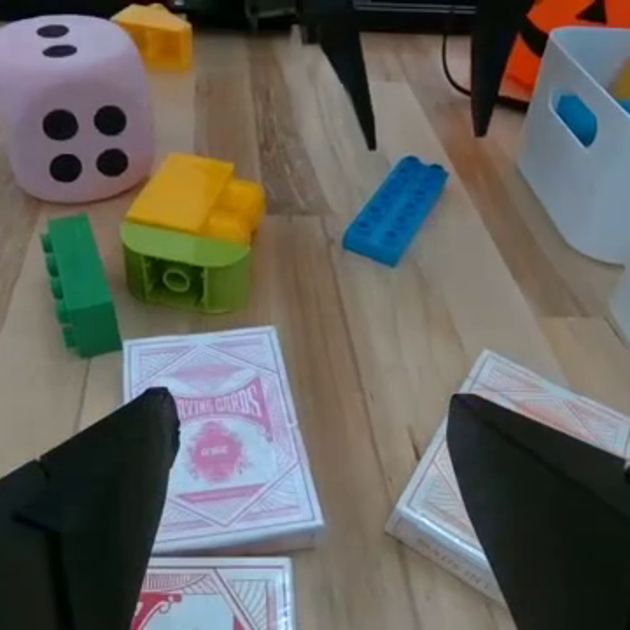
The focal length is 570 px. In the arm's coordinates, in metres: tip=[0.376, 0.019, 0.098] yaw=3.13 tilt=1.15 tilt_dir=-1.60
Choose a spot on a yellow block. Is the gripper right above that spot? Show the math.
Yellow block: at (195, 200)
Spot straight below the gripper: (279, 592)
Gap right in the picture ~ -0.040 m
Gap up in the picture ~ 0.183 m
Picture right, in the arm's axes = (cos(yaw), sin(yaw)) = (cos(3.13), sin(3.13)) = (-1.000, 0.012)
Picture up, in the arm's axes = (-sin(yaw), cos(yaw)) = (-0.012, -1.000)
Move = gap right * picture right + gap up * picture up = -0.040 * (-1.000, 0.012) + 0.183 * (-0.012, -1.000) = (0.038, -0.183) m
Goal = tip + move = (0.376, 0.019) + (0.038, -0.183) = (0.414, -0.164) m
Distance to move = sqrt(0.038**2 + (-0.183)**2) = 0.187 m
Lined up (within 0.02 m)? 0.187 >= 0.02, so no
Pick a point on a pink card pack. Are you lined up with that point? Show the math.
Pink card pack: at (242, 496)
Spot straight below the gripper: (279, 592)
Gap right in the picture ~ -0.012 m
Gap up in the picture ~ 0.031 m
Picture right, in the arm's axes = (cos(yaw), sin(yaw)) = (cos(3.13), sin(3.13)) = (-1.000, 0.012)
Picture up, in the arm's axes = (-sin(yaw), cos(yaw)) = (-0.012, -1.000)
Move = gap right * picture right + gap up * picture up = -0.012 * (-1.000, 0.012) + 0.031 * (-0.012, -1.000) = (0.012, -0.031) m
Goal = tip + move = (0.376, 0.019) + (0.012, -0.031) = (0.388, -0.012) m
Distance to move = sqrt(0.012**2 + (-0.031)**2) = 0.033 m
Lined up (within 0.02 m)? 0.033 >= 0.02, so no
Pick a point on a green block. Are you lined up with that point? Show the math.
Green block: at (74, 265)
Spot straight below the gripper: (279, 592)
Gap right in the picture ~ -0.090 m
Gap up in the picture ~ 0.130 m
Picture right, in the arm's axes = (cos(yaw), sin(yaw)) = (cos(3.13), sin(3.13)) = (-1.000, 0.012)
Picture up, in the arm's axes = (-sin(yaw), cos(yaw)) = (-0.012, -1.000)
Move = gap right * picture right + gap up * picture up = -0.090 * (-1.000, 0.012) + 0.130 * (-0.012, -1.000) = (0.088, -0.131) m
Goal = tip + move = (0.376, 0.019) + (0.088, -0.131) = (0.464, -0.112) m
Distance to move = sqrt(0.088**2 + (-0.131)**2) = 0.158 m
Lined up (within 0.02 m)? 0.158 >= 0.02, so no
